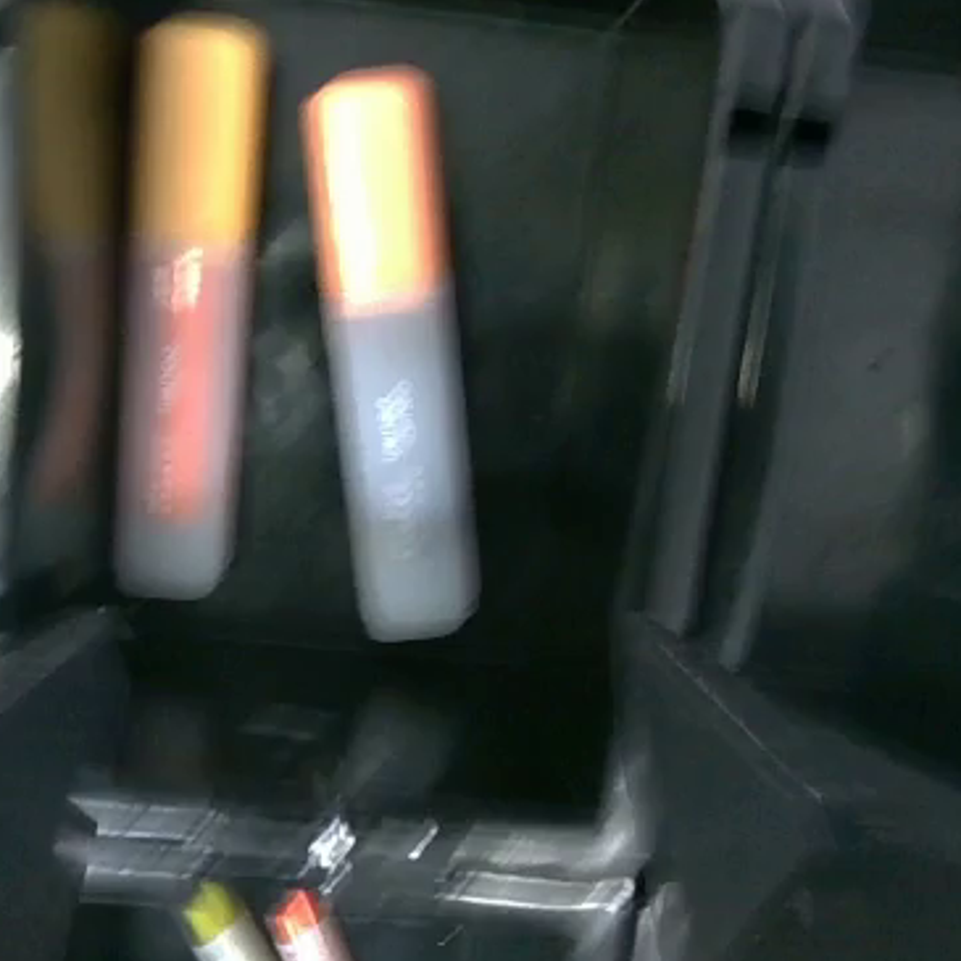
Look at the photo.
- Estimate depth: the orange-capped stick at (309, 941). Give it in metres. No need to be exact. Leave out the unit.
= 0.26
- Estimate depth: the orange-capped highlighter at (372, 146). Give it in metres. No need to be exact. Leave out the unit.
= 0.20
- Along its longest axis, how long is the orange-capped highlighter at (372, 146) in metres? No need to be exact. Leave out the unit.
= 0.12
- Would you say the orange-capped highlighter at (372, 146) is wider than 0.05m? Yes or no?
= No
- In the actual world, the orange-capped stick at (309, 941) is how far from the orange-capped highlighter at (372, 146) in metres? No need to be exact. Leave out the unit.
= 0.19
